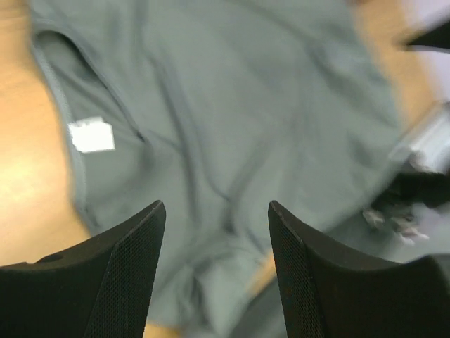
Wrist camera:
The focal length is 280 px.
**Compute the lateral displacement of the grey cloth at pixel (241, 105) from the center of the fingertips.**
25 millimeters right

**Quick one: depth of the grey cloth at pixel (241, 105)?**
roughly 342 millimeters

